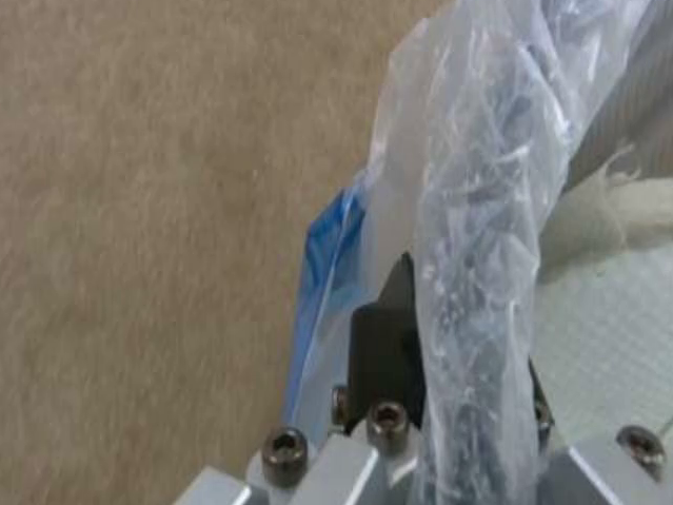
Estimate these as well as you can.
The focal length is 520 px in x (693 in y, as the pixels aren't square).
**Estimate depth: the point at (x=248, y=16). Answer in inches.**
The point at (x=248, y=16) sits about 19.3 in away.

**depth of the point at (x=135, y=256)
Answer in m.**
About 0.404 m from the camera.

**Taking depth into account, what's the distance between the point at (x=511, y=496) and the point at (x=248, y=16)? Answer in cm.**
That's roughly 46.0 cm.

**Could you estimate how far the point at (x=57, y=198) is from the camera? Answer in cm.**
I'd say 40.2 cm.

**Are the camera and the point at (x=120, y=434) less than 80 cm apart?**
Yes.

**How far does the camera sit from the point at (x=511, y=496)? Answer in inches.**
Estimated at 3.5 in.

